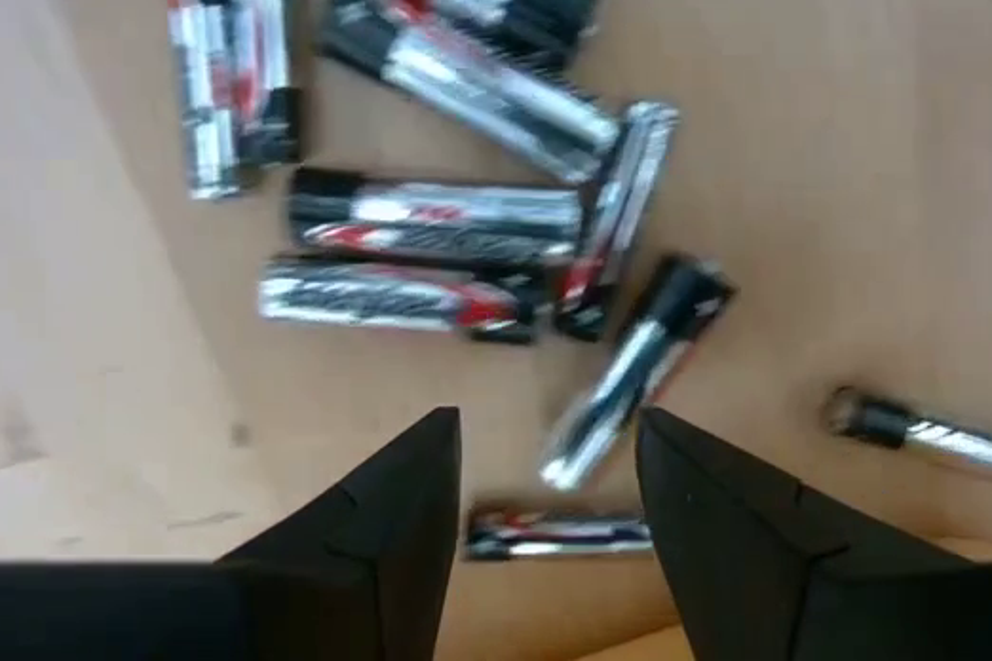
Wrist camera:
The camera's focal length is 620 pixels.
distance from camera to the thinner battery located at (318, 289)?
A. 200 millimetres
B. 673 millimetres
C. 109 millimetres
D. 366 millimetres
C. 109 millimetres
How wide do my fingers need to spread to hold the small silver-and-black cylindrical battery located at (460, 225)?
A. 14 millimetres
B. 27 millimetres
A. 14 millimetres
Kindly provide the distance between the thinner battery located at (318, 289) and the small silver-and-black cylindrical battery located at (460, 225).
A. 49 millimetres
B. 87 millimetres
C. 28 millimetres
D. 16 millimetres
C. 28 millimetres
gripper aperture needed for the thinner battery located at (318, 289)?
11 millimetres
If you measured the thinner battery located at (318, 289) with a tape, what would you get along its longest side?
A. 26 millimetres
B. 14 millimetres
C. 50 millimetres
D. 7 millimetres
C. 50 millimetres
how long is the small silver-and-black cylindrical battery located at (460, 225) actually, not in the image
A. 50 millimetres
B. 78 millimetres
A. 50 millimetres
Distance of the small silver-and-black cylindrical battery located at (460, 225) from the lens?
A. 105 millimetres
B. 150 millimetres
A. 105 millimetres
